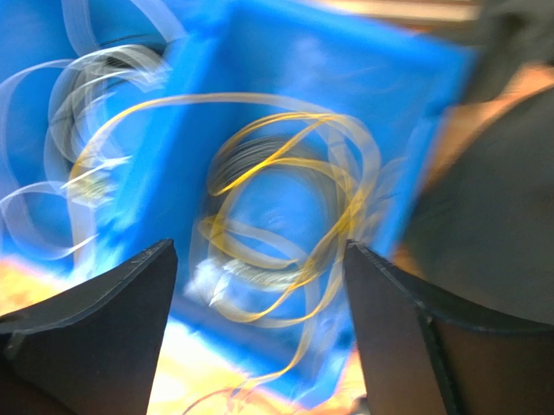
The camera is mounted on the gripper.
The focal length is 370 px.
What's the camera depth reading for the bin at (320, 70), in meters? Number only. 0.264
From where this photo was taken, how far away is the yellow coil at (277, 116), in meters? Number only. 0.324
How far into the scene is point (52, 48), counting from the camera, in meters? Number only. 0.284
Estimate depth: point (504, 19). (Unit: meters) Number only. 0.209
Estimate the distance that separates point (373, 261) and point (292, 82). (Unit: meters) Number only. 0.211
